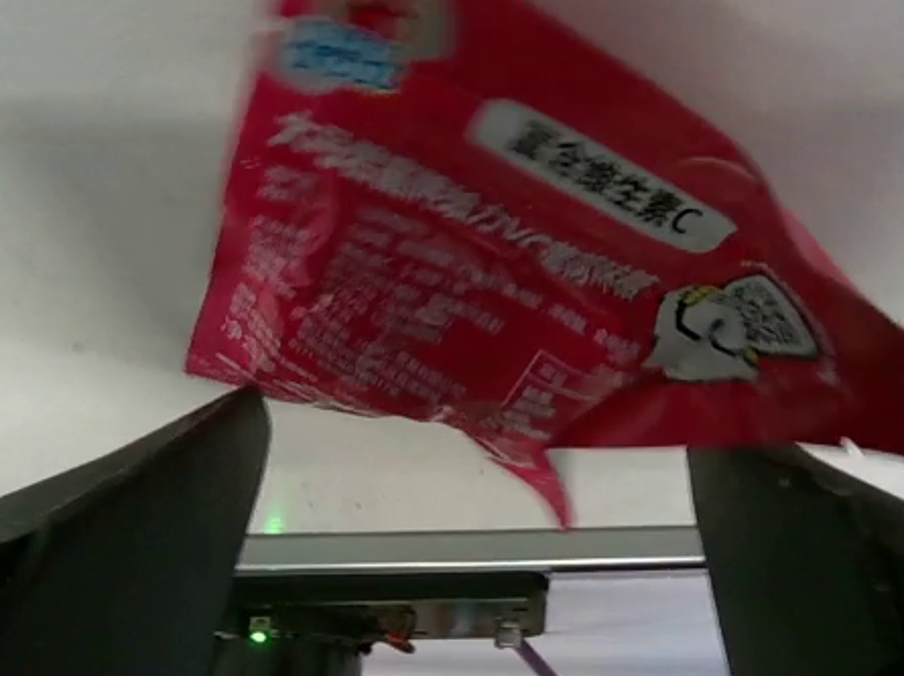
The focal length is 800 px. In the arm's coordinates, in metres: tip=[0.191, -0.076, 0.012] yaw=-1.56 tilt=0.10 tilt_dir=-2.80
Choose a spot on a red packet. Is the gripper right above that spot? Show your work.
Red packet: at (508, 277)
Going straight down, the gripper lands at: (475, 391)
Gap right in the image ≈ 0.006 m
Gap up in the image ≈ 0.057 m
Image right, in the arm's axes = (cos(yaw), sin(yaw)) = (cos(-1.56), sin(-1.56)) = (0.011, -1.000)
Image up, in the arm's axes = (-sin(yaw), cos(yaw)) = (1.000, 0.011)
Move = gap right × image right + gap up × image up = 0.006 × (0.011, -1.000) + 0.057 × (1.000, 0.011) = (0.057, -0.005) m
Goal = tip + move = (0.191, -0.076) + (0.057, -0.005) = (0.248, -0.081) m
Distance to move = √(0.057² + (-0.005)²) = 0.057 m
Lined up (within 0.02 m)? 0.057 ≥ 0.02, so no
